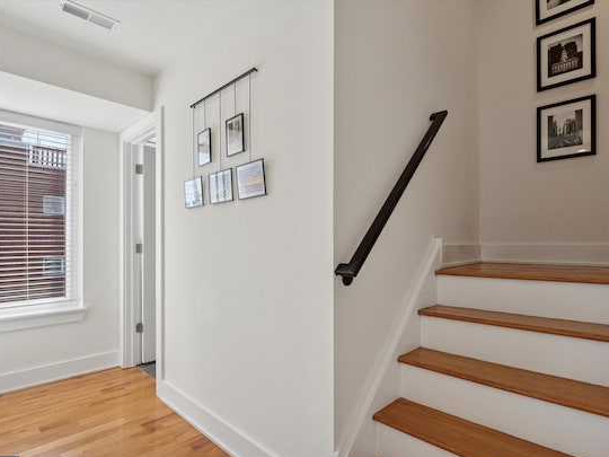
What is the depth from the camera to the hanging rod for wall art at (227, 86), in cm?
195.6
